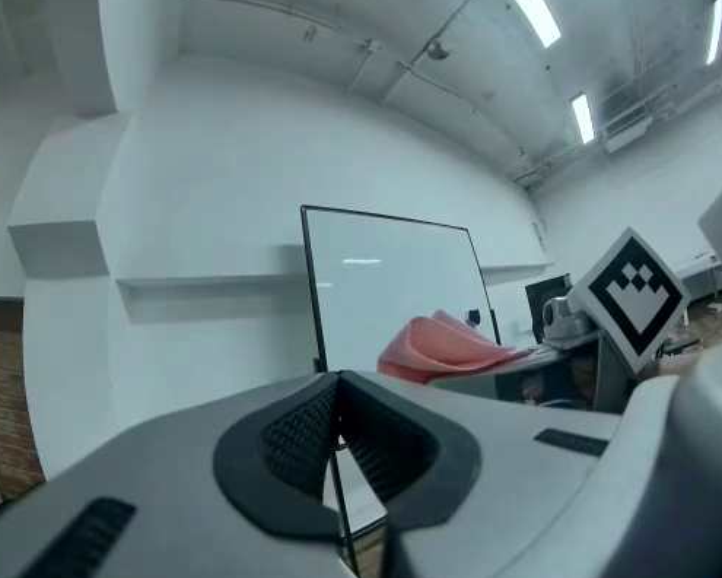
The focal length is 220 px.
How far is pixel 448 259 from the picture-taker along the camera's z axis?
123.3 cm

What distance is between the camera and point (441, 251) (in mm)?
1209

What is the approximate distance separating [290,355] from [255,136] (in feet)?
3.594

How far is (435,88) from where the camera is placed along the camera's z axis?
5.123 ft

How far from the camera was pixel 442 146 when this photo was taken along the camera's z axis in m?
2.052

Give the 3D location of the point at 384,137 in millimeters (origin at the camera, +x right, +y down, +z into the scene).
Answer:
(207, -1153, 1479)

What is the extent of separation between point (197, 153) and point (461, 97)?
7.919 ft

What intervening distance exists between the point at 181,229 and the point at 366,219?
759mm

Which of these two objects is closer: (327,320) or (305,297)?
(327,320)

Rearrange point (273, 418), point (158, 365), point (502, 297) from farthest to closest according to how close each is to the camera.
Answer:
point (502, 297) > point (158, 365) > point (273, 418)

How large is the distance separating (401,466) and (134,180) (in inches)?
44.15

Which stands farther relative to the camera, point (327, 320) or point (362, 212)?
point (362, 212)

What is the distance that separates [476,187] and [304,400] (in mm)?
2767

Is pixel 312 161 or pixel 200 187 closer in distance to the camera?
pixel 200 187

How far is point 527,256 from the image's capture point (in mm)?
2663

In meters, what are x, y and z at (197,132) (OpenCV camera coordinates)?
(-0.752, -0.734, 0.712)

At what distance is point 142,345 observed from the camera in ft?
1.955

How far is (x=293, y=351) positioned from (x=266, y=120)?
122.6 cm

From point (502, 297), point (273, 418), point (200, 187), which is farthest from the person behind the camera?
point (502, 297)

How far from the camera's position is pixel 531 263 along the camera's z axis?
2.708 meters

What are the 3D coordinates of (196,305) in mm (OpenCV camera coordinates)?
(-658, 80, 744)

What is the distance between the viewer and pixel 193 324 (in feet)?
2.383

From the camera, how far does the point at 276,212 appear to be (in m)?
0.867
